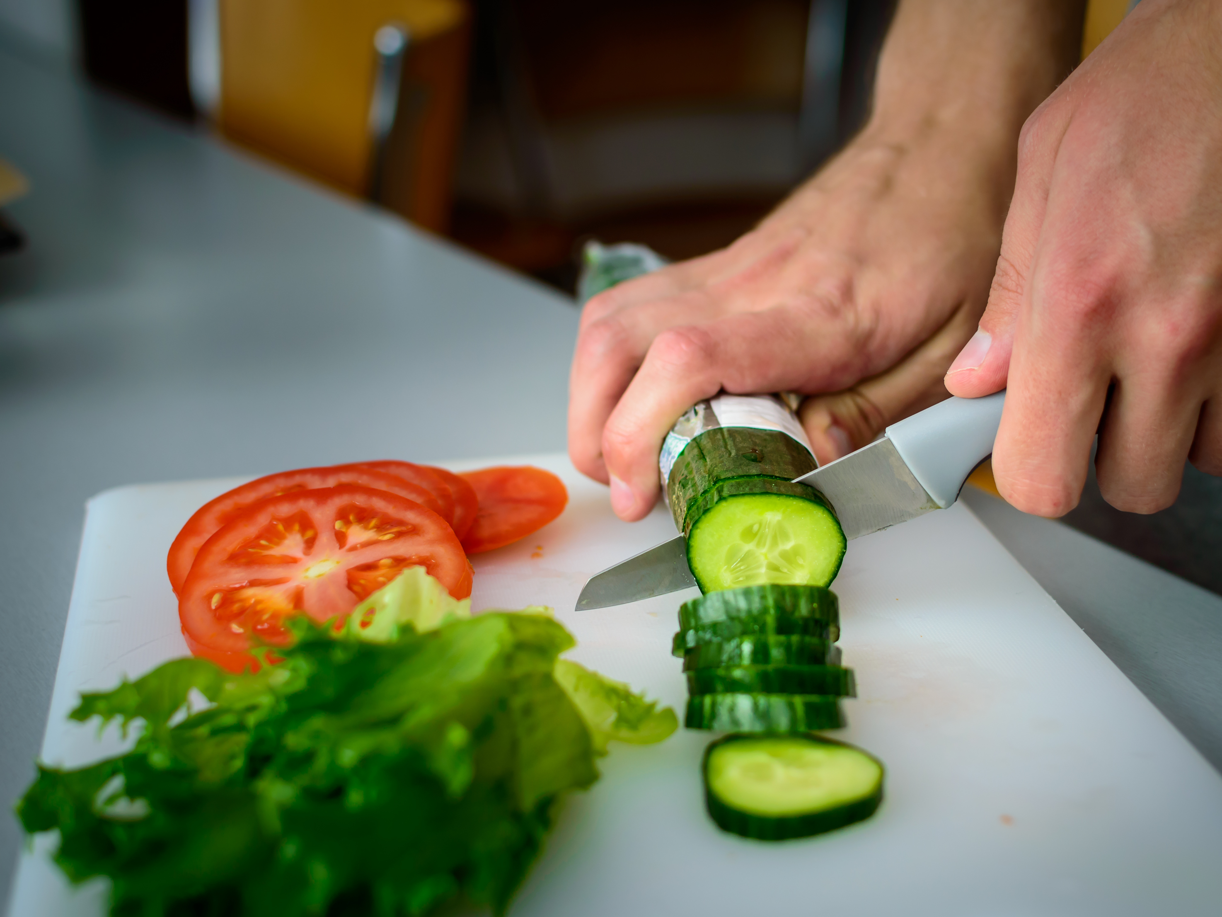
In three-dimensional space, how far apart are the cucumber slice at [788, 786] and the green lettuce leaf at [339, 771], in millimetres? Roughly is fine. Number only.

105

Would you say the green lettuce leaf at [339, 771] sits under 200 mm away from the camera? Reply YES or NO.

NO.

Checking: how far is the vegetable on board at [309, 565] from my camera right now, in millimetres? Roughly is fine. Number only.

398

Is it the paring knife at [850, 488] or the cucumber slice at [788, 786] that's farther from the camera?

paring knife

